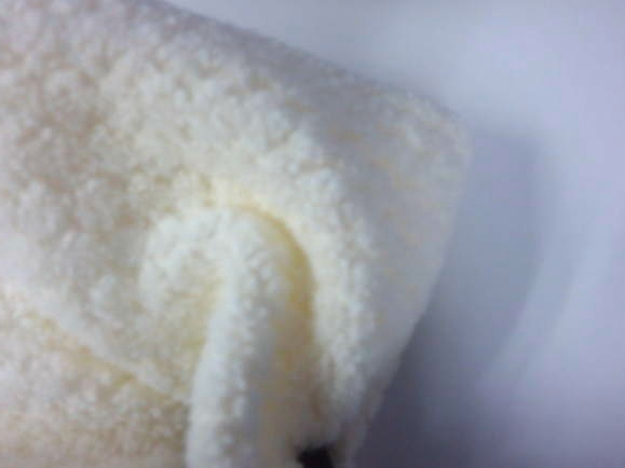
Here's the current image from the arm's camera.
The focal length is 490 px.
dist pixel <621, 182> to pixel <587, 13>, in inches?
about 2.3 inches

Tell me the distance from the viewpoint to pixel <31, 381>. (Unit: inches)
about 4.9 inches

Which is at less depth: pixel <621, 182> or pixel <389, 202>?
pixel <389, 202>

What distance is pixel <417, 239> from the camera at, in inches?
about 4.9 inches

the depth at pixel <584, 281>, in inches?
about 5.4 inches

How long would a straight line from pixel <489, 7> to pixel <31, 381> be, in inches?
about 6.9 inches

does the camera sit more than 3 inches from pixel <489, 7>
yes

